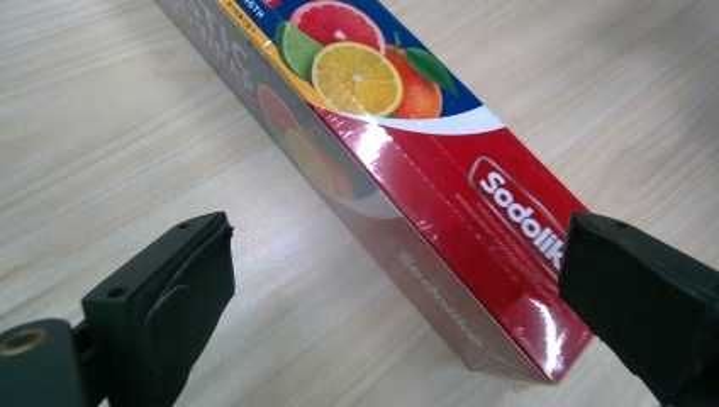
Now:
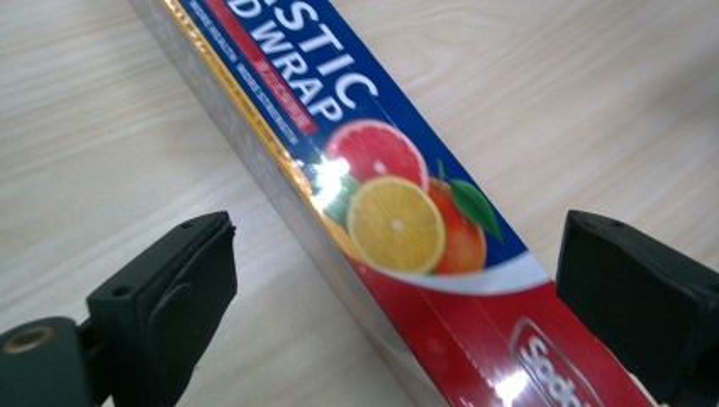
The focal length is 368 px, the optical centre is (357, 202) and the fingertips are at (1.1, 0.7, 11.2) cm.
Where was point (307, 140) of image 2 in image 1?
[272, 12]
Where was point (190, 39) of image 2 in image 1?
out of view
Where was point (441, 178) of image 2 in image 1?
[397, 46]
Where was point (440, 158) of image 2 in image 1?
[396, 32]
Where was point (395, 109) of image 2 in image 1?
out of view
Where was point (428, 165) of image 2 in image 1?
[384, 35]
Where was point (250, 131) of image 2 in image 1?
[222, 16]
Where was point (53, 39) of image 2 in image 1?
out of view
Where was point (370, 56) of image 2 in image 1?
out of view
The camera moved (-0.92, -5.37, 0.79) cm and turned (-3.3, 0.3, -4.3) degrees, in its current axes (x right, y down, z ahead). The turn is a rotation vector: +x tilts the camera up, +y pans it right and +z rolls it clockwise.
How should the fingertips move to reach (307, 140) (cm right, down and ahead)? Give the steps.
In image 1: (272, 12)
Lens distortion: small
With the camera's turn undone = (272, 12) rotated by (3.3, -0.3, 4.3) degrees = (283, -22)
Shift in y = -22 − 140 = -162 px
Pixels from centre = -22 − 202 = -224 px
Depth = (focal length × move down − pixels from centre × move ahead) / shift = (368 × (-5.37) − (-224) × 0.79) / (-162) = (-1976.16 − (-176.96)) / (-162) = -1799.2 / (-162) = 11.1 cm
Right of the camera = (x − centre x) × depth / focal length = (307 − 357) × 11.1 / 368 = -1.5 cm
Down from the camera = (y − centre y) × depth / focal length = (140 − 202) × 11.1 / 368 = -1.9 cm
Offset = (right, down, depth) − fingertips = (-1.5, -1.9, 11.1) − (1.1, 0.7, 11.2) = (-2.6, -2.6, -0.1) cm
Is that point where the fingertips would close? no
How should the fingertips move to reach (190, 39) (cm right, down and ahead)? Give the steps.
In image 1: out of view, so can't triangulate
Depth ≈ 11.8 cm
Right of the camera = (x − centre x) × depth / focal length = (190 − 357) × 11.8 / 368 = -5.4 cm
Down from the camera = (y − centre y) × depth / focal length = (39 − 202) × 11.8 / 368 = -5.2 cm
Offset = (right, down, depth) − fingertips = (-5.4, -5.2, 11.8) − (1.1, 0.7, 11.2) = (-6.5, -5.9, 0.6) cm
Is that point where the fingertips would close? no
